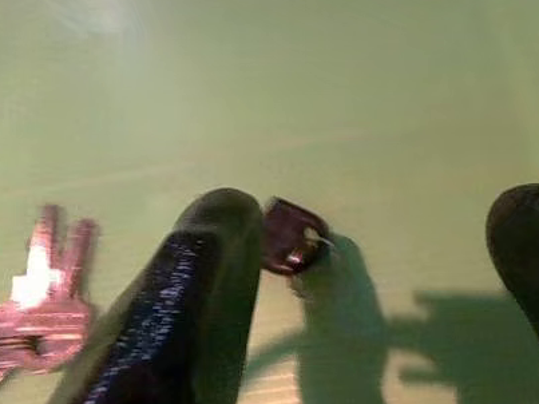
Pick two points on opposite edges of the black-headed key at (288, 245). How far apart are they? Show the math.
True size ≈ 2.0 cm
Opposite edges: (276, 273), (305, 209)
Size in the image = √((305 − 276)² + (273 − 209)²) = 70 px
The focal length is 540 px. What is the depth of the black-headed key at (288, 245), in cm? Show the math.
Depth = focal length × true size / size in the image = 540 × 2.0 / 70 = 15.4 cm
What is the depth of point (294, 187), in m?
0.163
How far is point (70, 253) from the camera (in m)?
0.160
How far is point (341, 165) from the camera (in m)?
0.165
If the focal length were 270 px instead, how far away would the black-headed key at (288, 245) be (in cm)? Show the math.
Depth = focal length × true size / size in the image = 270 × 2.0 / 70 = 7.7 cm
